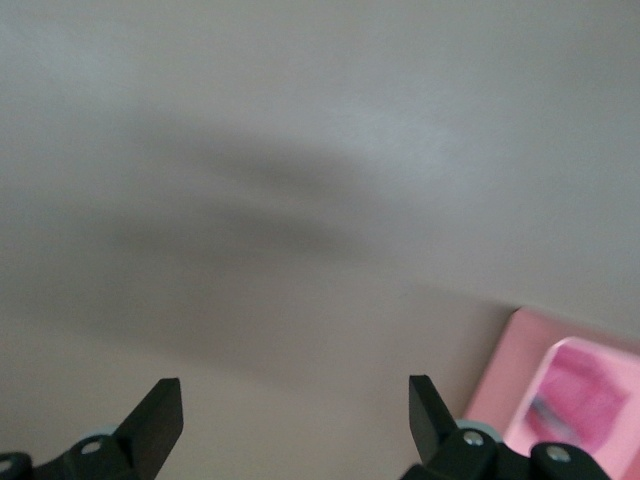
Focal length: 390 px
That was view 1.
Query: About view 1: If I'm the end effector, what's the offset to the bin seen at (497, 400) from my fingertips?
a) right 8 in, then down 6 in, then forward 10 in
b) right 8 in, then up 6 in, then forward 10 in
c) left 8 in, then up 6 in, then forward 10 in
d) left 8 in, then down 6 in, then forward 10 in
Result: a
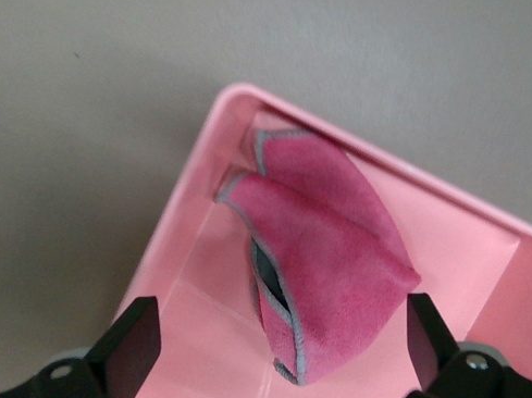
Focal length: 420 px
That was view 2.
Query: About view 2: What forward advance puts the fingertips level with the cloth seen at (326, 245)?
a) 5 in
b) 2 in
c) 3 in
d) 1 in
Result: a
